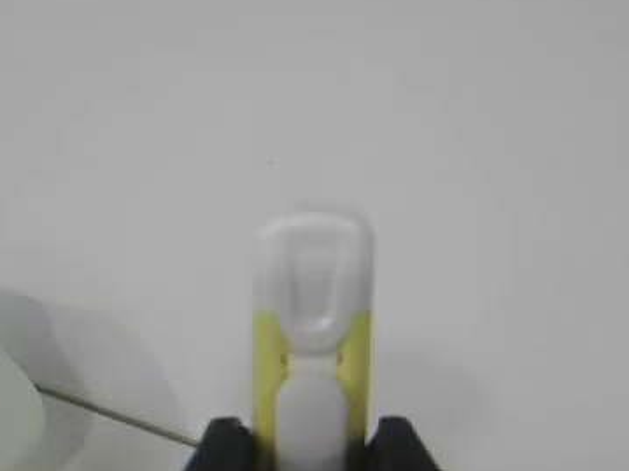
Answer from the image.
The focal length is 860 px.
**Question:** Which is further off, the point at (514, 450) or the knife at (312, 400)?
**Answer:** point at (514, 450)

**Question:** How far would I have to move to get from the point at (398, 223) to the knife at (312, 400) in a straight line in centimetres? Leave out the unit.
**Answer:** 31.1

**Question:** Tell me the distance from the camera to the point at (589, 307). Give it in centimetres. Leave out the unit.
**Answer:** 36.3

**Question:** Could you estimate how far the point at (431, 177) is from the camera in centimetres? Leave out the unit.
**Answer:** 43.3

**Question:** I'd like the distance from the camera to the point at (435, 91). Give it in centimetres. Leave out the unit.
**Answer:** 48.4

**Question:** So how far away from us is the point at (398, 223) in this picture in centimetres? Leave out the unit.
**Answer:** 41.1

